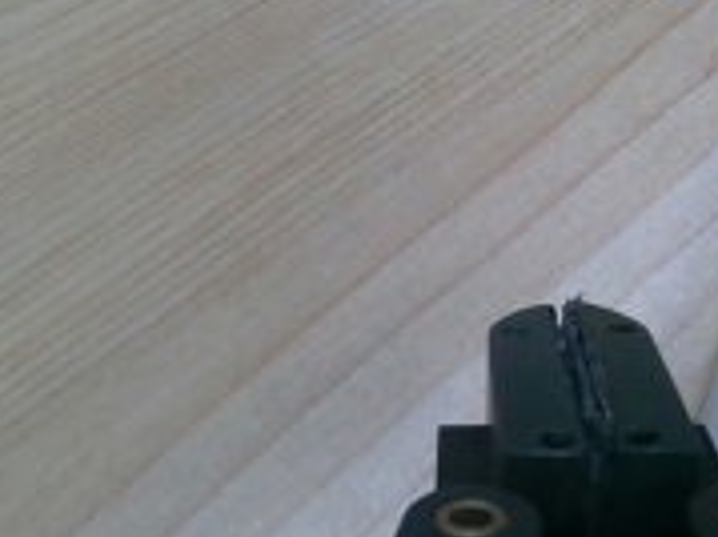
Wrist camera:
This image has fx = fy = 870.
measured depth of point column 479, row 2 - 160mm
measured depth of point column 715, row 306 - 130mm
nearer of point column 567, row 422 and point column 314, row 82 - Point column 567, row 422
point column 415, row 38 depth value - 159mm
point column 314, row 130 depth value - 155mm
